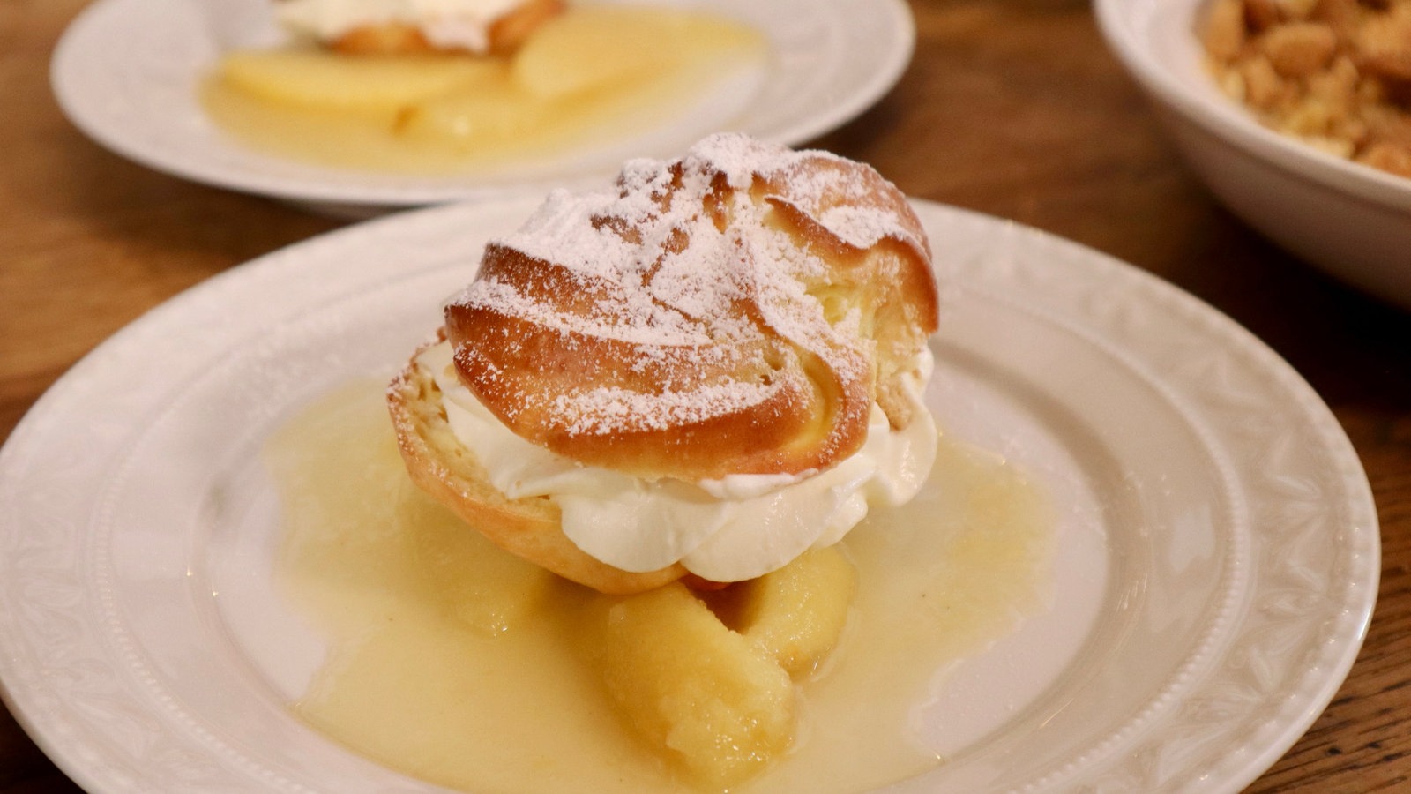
Prompt: Along its longest axis, how long is the cooked fruit chunk at (x=353, y=78)?
Response: approx. 74 mm

Prompt: Next, the distance between the cream swirl at (x=700, y=507) and the cooked fruit chunk at (x=353, y=78).
Response: approx. 259 mm

